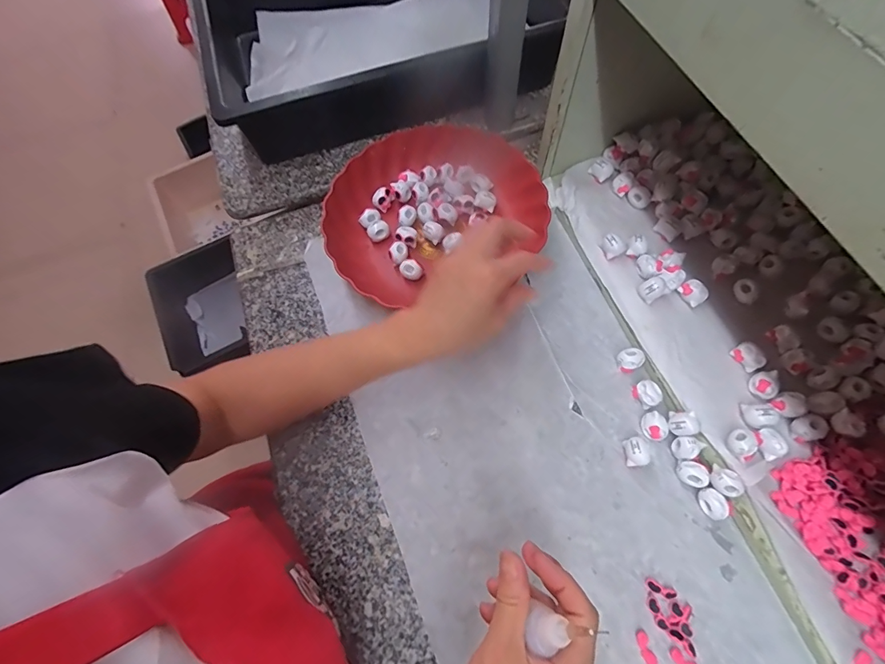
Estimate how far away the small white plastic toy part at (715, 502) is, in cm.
35.0
